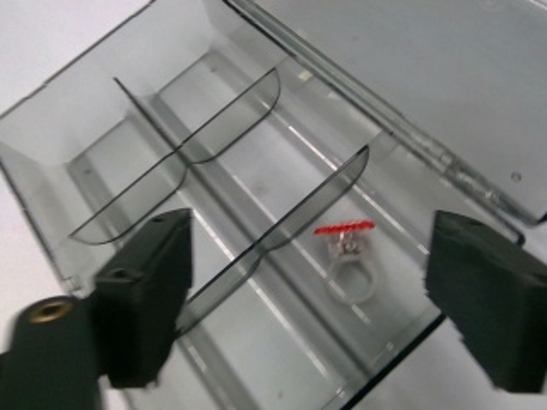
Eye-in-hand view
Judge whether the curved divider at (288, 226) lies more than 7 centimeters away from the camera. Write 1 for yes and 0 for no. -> 1
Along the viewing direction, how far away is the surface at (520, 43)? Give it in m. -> 0.177 meters
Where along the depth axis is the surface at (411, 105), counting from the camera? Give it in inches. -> 7.0 inches
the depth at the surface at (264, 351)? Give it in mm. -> 152 millimeters
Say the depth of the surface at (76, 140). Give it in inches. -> 7.9 inches
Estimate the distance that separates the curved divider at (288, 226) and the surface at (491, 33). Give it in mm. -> 141 millimeters
